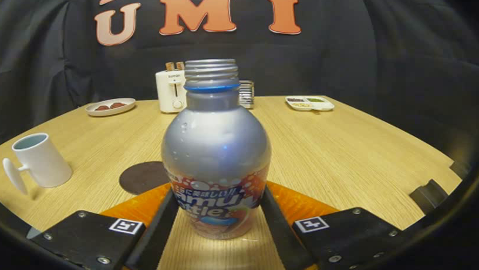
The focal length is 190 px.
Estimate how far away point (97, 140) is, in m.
0.402
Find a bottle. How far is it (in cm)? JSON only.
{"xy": [215, 144], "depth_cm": 9.2}
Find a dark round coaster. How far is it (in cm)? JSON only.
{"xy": [144, 175], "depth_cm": 26.6}
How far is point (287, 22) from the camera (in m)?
0.717
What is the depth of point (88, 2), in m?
0.725
